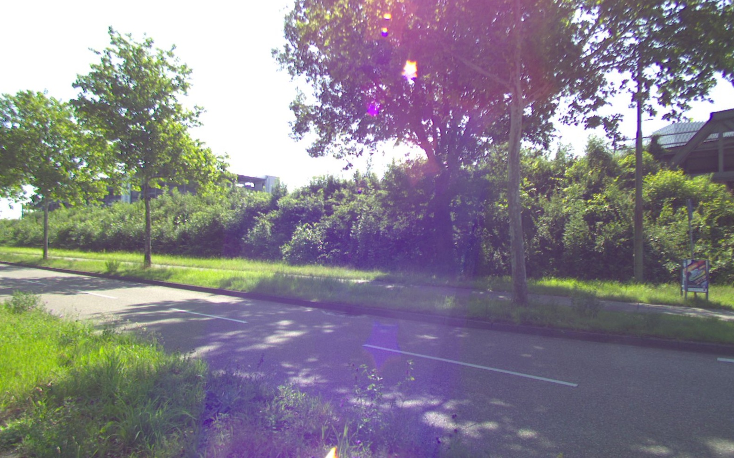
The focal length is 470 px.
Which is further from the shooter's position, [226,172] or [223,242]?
[223,242]

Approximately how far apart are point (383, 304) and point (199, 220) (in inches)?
1177

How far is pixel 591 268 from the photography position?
62.9 feet

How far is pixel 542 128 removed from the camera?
13220mm

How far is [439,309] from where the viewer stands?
10642mm

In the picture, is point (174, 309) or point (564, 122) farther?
point (564, 122)

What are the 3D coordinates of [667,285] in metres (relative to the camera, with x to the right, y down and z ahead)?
(10.63, 1.94, 17.00)

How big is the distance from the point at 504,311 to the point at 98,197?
33099mm

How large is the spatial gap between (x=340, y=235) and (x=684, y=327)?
22846 mm

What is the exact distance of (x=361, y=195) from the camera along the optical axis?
3369cm

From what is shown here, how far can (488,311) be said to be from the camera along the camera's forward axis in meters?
9.99

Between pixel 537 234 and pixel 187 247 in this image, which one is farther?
pixel 187 247

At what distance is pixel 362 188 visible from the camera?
119 feet

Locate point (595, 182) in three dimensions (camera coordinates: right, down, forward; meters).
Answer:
(10.92, -2.19, 22.83)

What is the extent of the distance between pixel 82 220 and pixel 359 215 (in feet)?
161

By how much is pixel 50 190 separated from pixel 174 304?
22701mm

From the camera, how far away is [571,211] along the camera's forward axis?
21.5 metres

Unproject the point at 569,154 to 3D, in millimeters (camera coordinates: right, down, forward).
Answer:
(11440, -4073, 26925)

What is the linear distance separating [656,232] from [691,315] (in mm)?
8751

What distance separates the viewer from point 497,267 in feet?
69.5

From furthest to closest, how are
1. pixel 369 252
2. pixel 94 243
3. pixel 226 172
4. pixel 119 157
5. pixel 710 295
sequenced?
1. pixel 94 243
2. pixel 369 252
3. pixel 226 172
4. pixel 119 157
5. pixel 710 295

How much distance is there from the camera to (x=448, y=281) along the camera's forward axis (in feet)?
63.2

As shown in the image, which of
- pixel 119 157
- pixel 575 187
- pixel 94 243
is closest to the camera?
pixel 119 157
